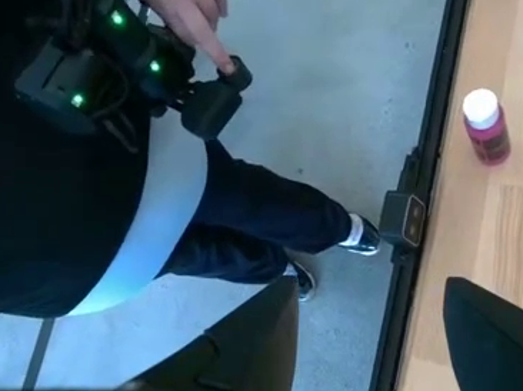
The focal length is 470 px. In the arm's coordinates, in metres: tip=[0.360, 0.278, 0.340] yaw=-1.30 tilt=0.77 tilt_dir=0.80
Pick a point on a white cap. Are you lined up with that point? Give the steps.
White cap: pixel (482, 102)
Where the gripper would land if it went straight down: (517, 340)
Error right in the image ≈ 0.001 m
Error up in the image ≈ 0.182 m
Image right, in the arm's axes = (cos(yaw), sin(yaw)) = (cos(-1.30), sin(-1.30)) = (0.267, -0.964)
Image up, in the arm's axes = (-sin(yaw), cos(yaw)) = (0.964, 0.267)
Move = error right * image right + error up * image up = 0.001 * (0.267, -0.964) + 0.182 * (0.964, 0.267) = (0.176, 0.048) m
New position = tip + move = (0.360, 0.278) + (0.176, 0.048) = (0.536, 0.326) m
Length of the move = sqrt(0.176^2 + 0.048^2) = 0.182 m
Lined up (within 0.02 m)? 0.182 >= 0.02, so no
